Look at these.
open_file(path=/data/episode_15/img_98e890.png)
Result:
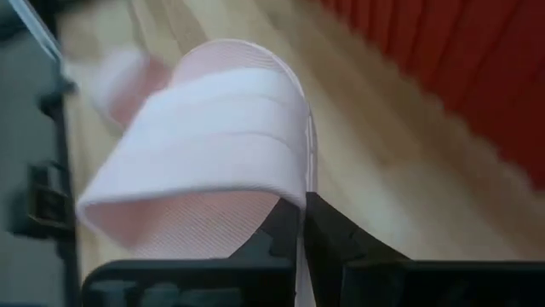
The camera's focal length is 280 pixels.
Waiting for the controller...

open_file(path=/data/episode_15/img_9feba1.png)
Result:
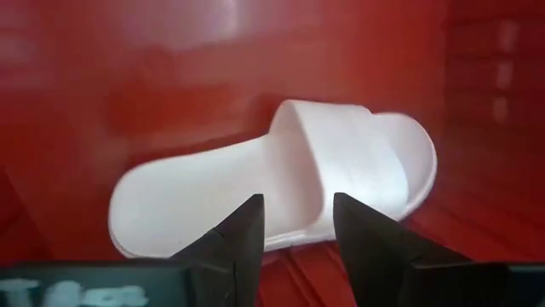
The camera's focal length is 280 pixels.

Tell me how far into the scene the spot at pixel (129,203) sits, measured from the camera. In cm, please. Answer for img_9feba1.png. 17.7 cm
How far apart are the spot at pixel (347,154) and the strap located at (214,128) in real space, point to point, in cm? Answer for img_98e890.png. 19.7 cm
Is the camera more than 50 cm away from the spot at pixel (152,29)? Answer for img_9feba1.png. No
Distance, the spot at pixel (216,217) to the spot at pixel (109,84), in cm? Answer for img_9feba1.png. 11.8 cm
